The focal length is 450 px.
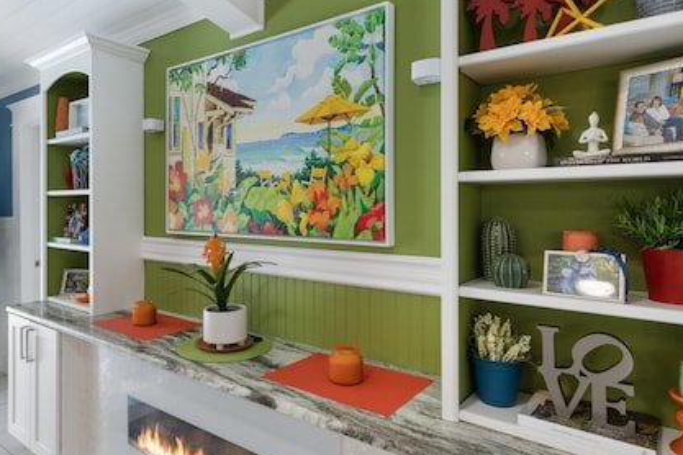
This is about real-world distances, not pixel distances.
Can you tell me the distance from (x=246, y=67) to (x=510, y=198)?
4.26ft

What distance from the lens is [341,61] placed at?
5.79 feet

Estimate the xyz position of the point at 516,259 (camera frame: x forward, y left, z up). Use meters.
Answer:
(1.33, -0.48, -0.09)

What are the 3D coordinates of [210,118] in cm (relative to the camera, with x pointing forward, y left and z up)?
(218, 66, 55)

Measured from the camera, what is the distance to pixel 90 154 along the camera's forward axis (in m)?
2.27

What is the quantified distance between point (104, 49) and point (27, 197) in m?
1.93

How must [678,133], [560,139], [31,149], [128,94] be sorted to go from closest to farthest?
[678,133], [560,139], [128,94], [31,149]

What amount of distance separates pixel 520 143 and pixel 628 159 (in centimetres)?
25

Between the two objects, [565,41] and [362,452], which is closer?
[565,41]

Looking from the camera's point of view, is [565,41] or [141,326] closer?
[565,41]

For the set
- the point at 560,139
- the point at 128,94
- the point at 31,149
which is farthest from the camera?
the point at 31,149

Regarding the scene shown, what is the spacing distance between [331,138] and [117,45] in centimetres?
146

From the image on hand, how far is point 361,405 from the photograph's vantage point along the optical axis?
1.38m

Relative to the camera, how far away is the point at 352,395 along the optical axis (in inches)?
57.0

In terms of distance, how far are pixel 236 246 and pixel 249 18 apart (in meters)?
1.05

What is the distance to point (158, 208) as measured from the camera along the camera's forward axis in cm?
247

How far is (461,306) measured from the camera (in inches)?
52.6

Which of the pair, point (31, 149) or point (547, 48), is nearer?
point (547, 48)

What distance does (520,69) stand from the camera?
1367 millimetres

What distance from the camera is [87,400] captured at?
2228 mm

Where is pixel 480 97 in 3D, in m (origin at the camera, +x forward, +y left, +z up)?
(1.48, -0.44, 0.42)

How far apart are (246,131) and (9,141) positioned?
2959 millimetres

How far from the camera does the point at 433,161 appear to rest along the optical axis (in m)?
1.62
